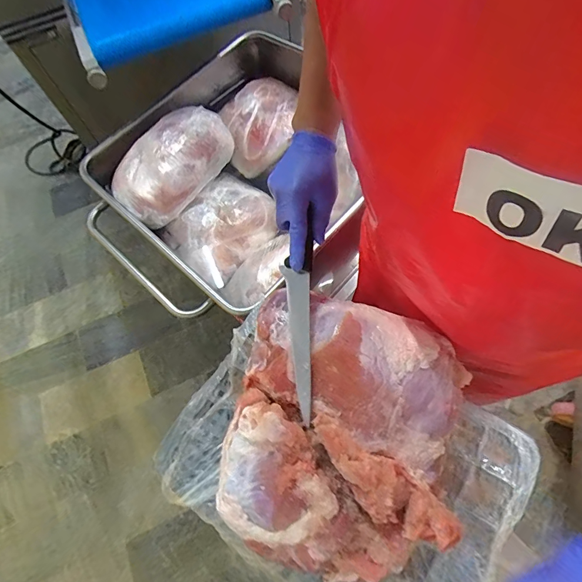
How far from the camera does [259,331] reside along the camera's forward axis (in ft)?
1.636

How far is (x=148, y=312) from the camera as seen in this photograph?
152.3cm

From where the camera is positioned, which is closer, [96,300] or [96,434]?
[96,434]

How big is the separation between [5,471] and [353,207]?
1.455 meters

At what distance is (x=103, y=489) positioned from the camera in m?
1.241

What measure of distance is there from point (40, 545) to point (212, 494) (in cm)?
104.3

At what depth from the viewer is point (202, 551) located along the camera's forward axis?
116.5 cm

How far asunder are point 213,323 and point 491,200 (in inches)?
52.19

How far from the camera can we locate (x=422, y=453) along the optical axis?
43.3 cm

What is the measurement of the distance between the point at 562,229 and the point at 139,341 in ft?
4.895

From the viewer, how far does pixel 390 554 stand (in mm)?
417

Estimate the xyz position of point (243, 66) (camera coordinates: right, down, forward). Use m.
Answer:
(-0.145, -0.680, 1.127)

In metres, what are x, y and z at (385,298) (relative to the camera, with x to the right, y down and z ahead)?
(0.156, 0.013, 0.614)

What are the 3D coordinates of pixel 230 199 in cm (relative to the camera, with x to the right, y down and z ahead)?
(-16.8, -25.2, 102.9)

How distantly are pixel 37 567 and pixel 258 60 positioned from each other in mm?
1722

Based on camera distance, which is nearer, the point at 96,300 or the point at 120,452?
the point at 120,452

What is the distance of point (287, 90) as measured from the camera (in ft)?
3.603

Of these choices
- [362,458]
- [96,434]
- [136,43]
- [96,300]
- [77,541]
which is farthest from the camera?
[96,300]

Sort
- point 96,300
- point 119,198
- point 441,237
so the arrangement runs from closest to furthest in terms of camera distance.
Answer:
1. point 441,237
2. point 119,198
3. point 96,300

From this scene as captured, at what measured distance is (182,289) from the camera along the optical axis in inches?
60.32

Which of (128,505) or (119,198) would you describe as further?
(128,505)

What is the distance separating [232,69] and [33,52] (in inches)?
22.85

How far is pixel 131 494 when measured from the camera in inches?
48.75
